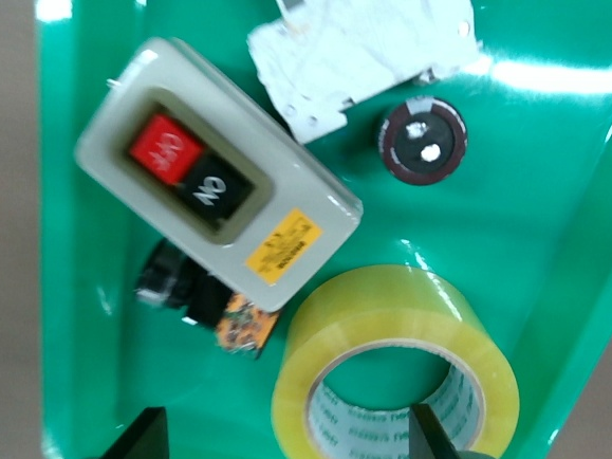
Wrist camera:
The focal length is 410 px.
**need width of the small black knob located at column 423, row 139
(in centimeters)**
About 3.0 cm.

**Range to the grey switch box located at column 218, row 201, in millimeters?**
About 146 mm.

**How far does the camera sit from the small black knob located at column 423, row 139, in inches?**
About 5.5 in.

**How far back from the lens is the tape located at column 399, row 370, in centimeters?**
About 22.8 cm.

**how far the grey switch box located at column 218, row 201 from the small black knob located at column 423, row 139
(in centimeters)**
About 7.5 cm.

